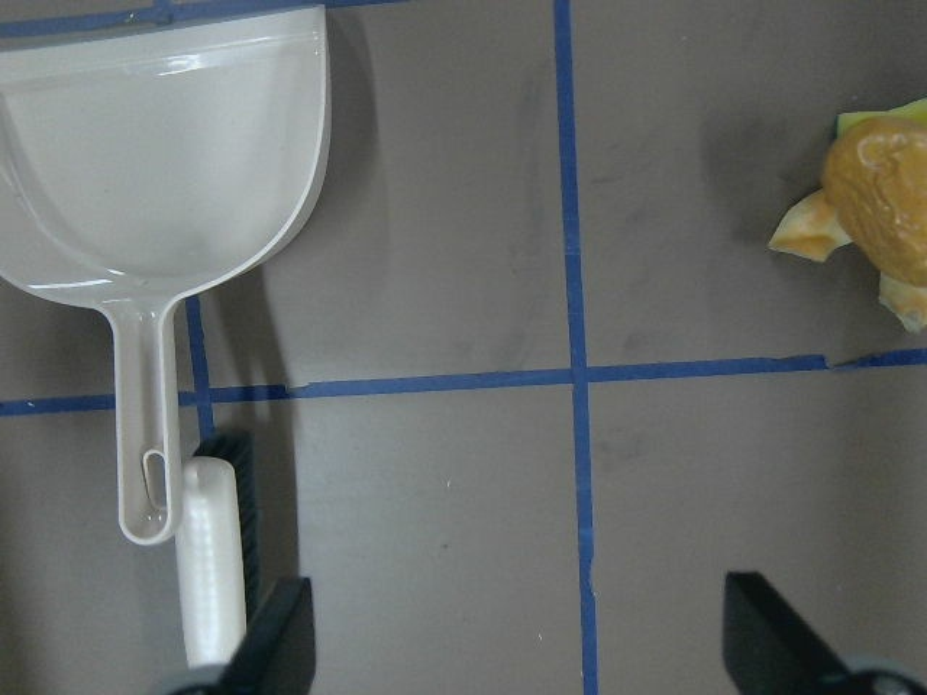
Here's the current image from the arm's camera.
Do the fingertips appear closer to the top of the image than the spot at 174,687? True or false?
true

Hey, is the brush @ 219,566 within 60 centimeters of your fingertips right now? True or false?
true

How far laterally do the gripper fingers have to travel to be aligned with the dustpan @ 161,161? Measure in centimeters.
20.4 centimeters to the left

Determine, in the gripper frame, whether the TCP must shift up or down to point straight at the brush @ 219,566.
down

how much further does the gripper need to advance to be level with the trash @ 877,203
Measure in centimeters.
19.2 centimeters

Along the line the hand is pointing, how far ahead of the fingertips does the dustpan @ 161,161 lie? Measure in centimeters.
27.1 centimeters

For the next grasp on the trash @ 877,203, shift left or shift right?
right

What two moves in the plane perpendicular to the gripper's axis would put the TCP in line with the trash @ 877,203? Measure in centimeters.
19.3 centimeters to the right, 11.2 centimeters up

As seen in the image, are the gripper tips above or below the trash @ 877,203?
below

